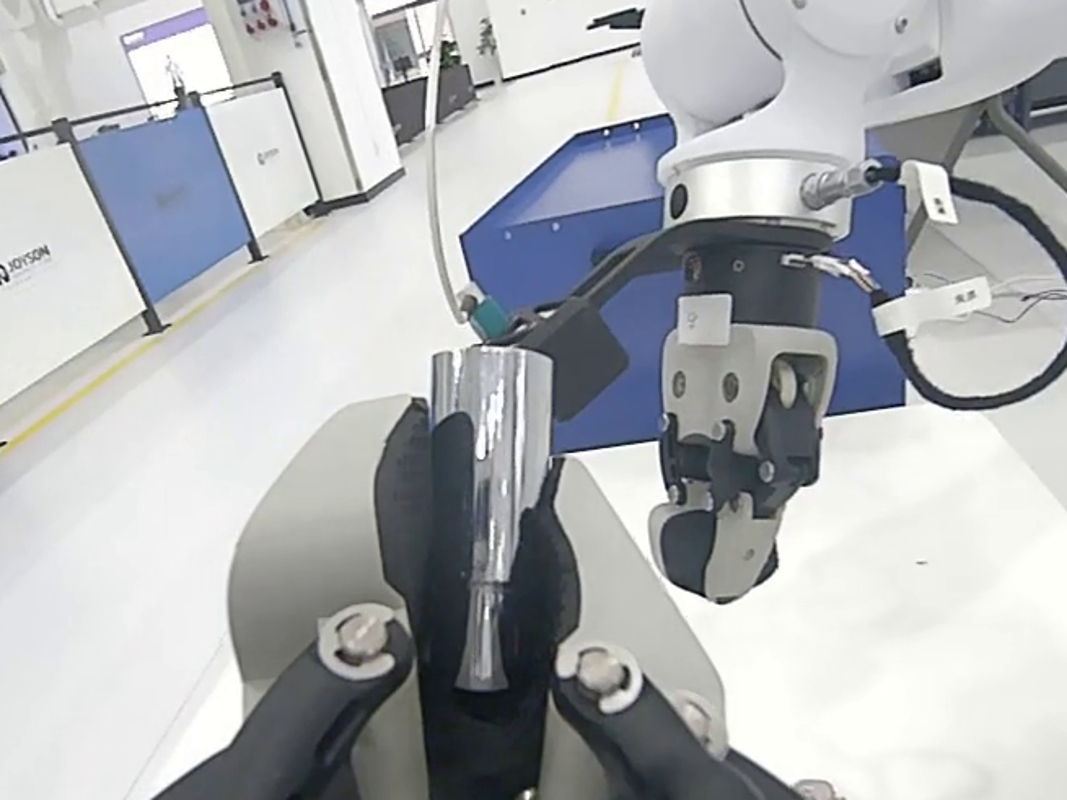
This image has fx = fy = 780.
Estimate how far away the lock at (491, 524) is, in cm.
11.5
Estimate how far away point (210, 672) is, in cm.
162.4
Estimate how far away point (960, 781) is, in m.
0.382
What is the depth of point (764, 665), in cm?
48.2
